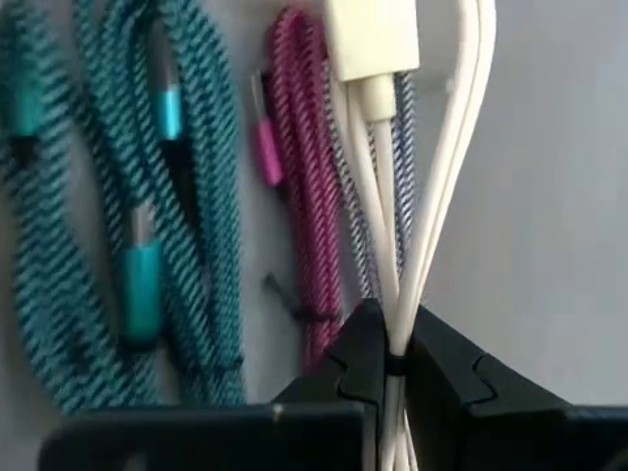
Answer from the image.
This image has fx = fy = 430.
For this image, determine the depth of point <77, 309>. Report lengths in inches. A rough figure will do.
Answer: 3 in
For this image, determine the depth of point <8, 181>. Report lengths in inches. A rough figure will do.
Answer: 3 in
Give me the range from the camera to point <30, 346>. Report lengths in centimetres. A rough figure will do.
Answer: 8 cm
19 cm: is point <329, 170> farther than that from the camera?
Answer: No
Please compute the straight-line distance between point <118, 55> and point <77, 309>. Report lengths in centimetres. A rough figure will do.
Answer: 5 cm
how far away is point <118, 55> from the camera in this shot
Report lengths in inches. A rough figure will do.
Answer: 4 in
